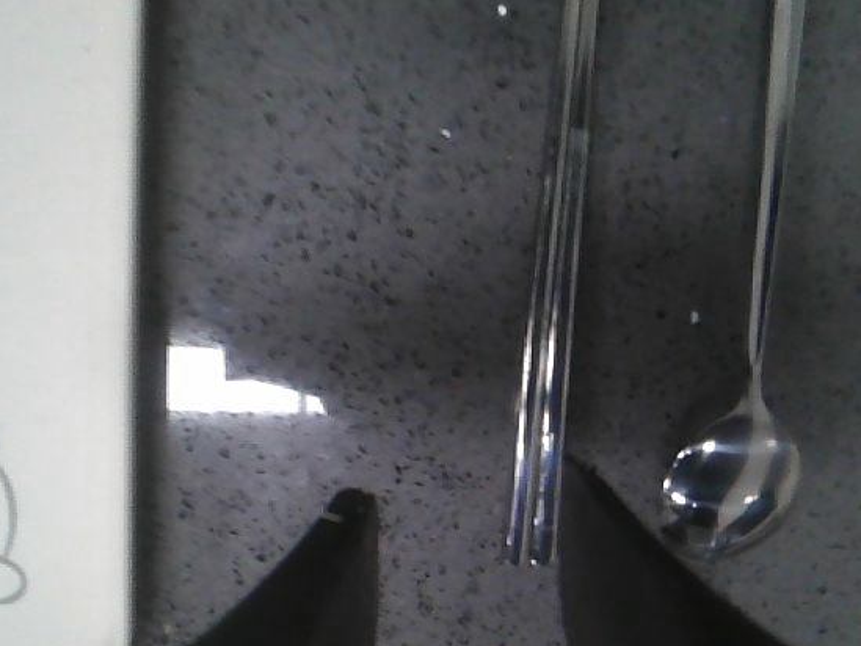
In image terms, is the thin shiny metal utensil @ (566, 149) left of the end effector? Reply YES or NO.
NO.

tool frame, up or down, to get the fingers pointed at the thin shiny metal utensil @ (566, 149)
It's up.

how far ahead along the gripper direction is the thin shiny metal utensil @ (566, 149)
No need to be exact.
About 10cm along the axis.

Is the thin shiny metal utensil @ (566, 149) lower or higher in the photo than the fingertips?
In the photo, the thin shiny metal utensil @ (566, 149) appears higher than the fingertips.

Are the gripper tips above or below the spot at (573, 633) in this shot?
The gripper tips appear above the spot at (573, 633) in the shot.

